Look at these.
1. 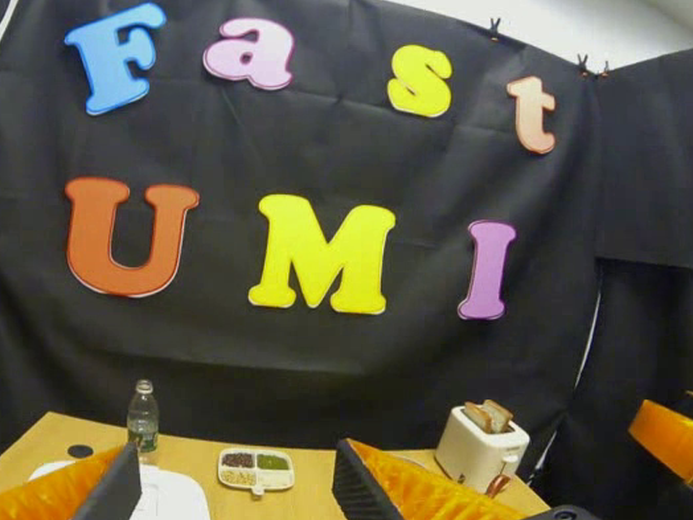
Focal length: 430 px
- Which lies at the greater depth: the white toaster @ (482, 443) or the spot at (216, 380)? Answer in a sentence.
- The more distant is the spot at (216, 380).
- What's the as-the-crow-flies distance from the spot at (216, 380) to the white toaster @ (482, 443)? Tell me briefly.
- Best guess: 0.627 m.
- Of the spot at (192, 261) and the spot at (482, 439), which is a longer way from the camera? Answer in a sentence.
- The spot at (192, 261), it's more distant.
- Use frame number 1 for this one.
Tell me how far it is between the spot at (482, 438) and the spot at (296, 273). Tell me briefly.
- Estimated: 0.598 m.
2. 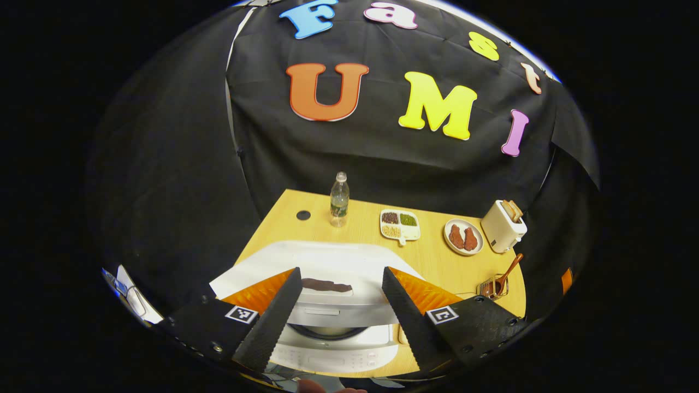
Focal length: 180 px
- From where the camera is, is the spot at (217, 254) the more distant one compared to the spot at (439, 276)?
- Yes.
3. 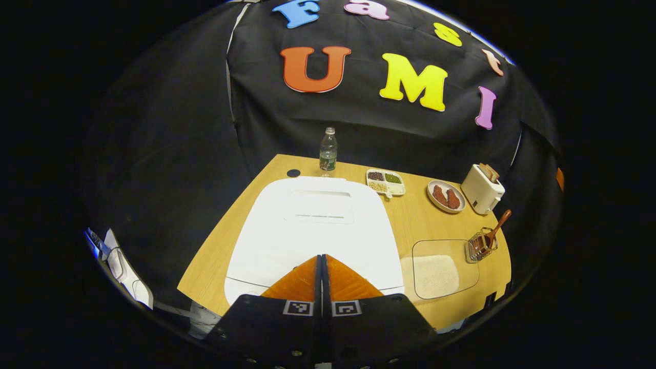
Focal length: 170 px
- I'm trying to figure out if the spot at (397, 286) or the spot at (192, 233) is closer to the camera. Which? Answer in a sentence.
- Pretty sure it's the spot at (397, 286).
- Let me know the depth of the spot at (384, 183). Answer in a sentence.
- It's 0.595 m away.
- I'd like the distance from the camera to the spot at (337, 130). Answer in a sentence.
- I'd say 0.728 m.
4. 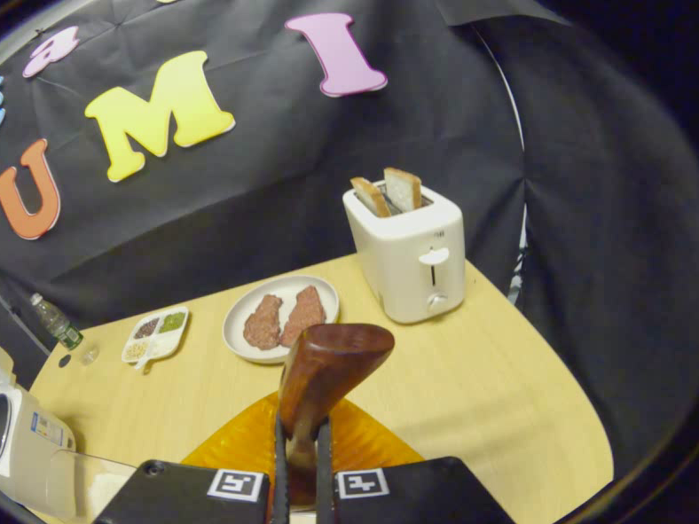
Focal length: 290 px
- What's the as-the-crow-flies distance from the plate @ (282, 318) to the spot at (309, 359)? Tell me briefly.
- 0.397 m
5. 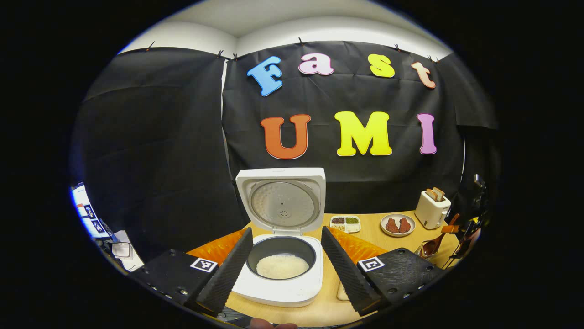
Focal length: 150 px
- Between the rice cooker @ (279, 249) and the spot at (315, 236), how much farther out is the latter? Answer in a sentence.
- It's 0.168 m farther away.
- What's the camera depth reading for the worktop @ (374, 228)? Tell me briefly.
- About 0.564 m.
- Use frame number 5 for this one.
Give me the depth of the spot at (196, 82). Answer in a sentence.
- The depth is 0.654 m.
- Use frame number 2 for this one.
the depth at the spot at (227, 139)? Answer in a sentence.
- It's about 0.609 m away.
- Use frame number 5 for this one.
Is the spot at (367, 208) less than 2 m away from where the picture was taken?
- Yes.
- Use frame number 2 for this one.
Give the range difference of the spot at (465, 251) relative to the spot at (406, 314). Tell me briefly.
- 0.420 m farther.
